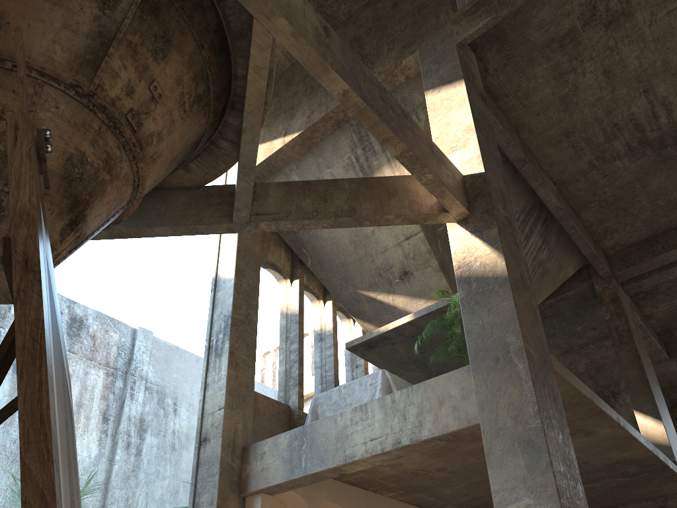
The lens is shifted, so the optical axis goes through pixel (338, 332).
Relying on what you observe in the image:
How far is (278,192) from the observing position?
711 cm

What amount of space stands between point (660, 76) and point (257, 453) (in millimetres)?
8842

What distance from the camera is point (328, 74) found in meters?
5.24

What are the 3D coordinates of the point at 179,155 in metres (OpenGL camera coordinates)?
(-1.59, 1.76, -5.80)

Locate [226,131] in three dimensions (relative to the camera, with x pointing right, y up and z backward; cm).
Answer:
(-126, 226, -653)

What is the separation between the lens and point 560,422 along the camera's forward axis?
5737 mm

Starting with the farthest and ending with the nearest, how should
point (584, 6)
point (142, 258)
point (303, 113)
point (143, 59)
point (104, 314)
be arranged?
1. point (104, 314)
2. point (142, 258)
3. point (303, 113)
4. point (584, 6)
5. point (143, 59)

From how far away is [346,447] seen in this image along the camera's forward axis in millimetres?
7269

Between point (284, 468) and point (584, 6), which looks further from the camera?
point (584, 6)

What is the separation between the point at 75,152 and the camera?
4.43 meters

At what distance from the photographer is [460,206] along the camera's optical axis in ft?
22.1

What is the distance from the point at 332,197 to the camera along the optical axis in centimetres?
704

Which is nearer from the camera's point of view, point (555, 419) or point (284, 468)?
point (555, 419)

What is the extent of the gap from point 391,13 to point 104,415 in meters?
43.5

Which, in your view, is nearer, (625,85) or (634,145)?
(625,85)

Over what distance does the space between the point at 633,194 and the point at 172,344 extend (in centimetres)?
4646

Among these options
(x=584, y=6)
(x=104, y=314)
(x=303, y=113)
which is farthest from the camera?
(x=104, y=314)

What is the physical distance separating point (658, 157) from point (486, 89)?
391 centimetres

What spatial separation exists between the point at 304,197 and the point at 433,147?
162cm

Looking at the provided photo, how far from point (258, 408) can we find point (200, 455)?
1214 mm

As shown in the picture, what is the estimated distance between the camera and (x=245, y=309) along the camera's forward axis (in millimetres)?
9766

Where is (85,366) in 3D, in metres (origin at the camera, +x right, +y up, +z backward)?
(-20.52, -2.72, -47.16)

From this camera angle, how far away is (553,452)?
523cm
